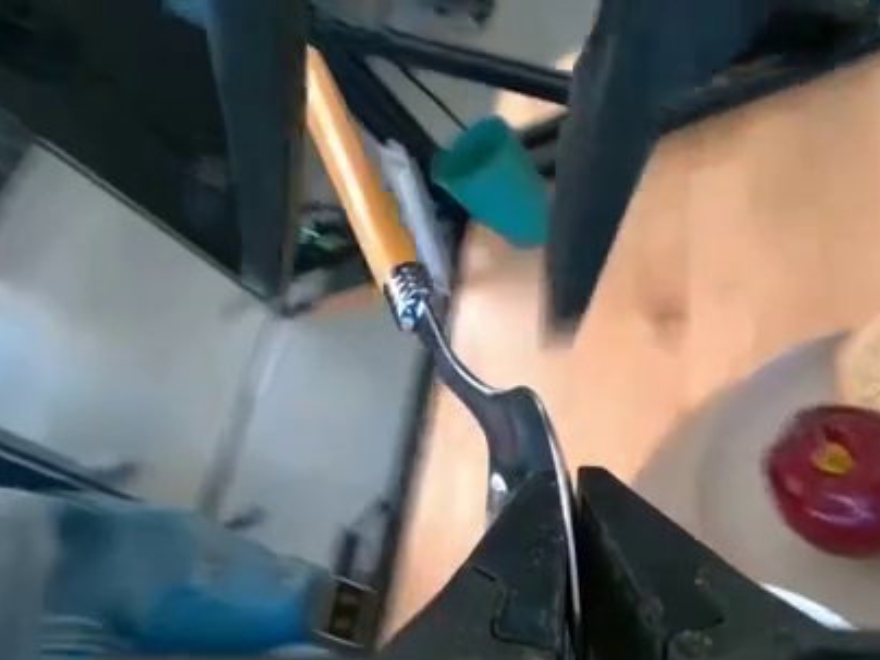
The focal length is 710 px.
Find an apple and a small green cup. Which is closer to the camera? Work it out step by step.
Apple: pixel (841, 460), depth ≈ 31.2 cm
Small green cup: pixel (482, 166), depth ≈ 60.5 cm
Compare the depths: 31.2 < 60.5
Closer: apple
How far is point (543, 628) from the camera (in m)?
0.062
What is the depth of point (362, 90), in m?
0.628
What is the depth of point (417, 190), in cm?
68.8
